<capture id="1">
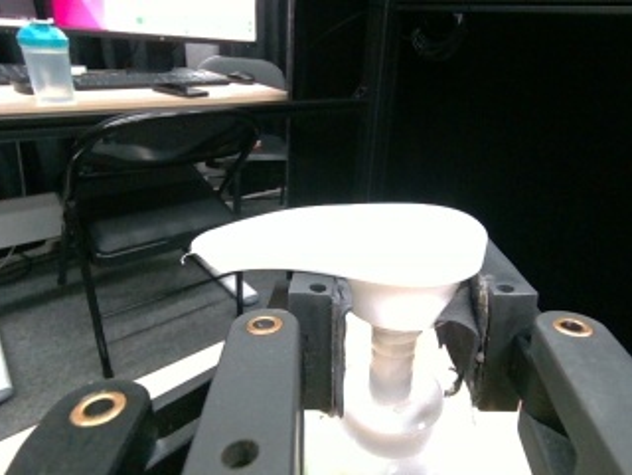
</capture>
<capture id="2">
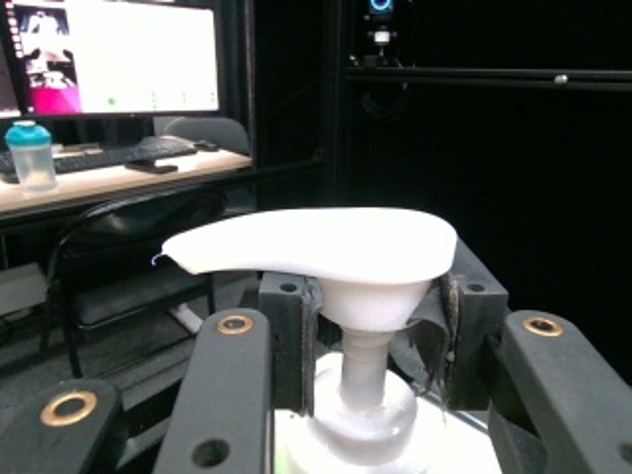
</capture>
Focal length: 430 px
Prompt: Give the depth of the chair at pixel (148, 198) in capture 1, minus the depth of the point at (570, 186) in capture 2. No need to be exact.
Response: 26cm

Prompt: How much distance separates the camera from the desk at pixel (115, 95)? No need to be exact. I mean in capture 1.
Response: 109cm

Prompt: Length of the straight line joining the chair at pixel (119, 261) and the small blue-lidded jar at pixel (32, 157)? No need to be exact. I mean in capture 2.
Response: 41cm

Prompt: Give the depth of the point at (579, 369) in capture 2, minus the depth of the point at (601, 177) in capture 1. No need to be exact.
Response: -88cm

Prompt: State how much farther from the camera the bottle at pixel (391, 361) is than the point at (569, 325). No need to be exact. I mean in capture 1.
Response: 3cm

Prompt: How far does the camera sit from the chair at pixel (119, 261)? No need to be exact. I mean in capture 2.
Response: 131cm

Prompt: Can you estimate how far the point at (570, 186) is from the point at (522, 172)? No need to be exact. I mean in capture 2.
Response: 12cm

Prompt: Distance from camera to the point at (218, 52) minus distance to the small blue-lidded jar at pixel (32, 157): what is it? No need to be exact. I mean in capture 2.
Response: 54cm

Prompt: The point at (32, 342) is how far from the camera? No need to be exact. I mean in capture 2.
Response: 166cm

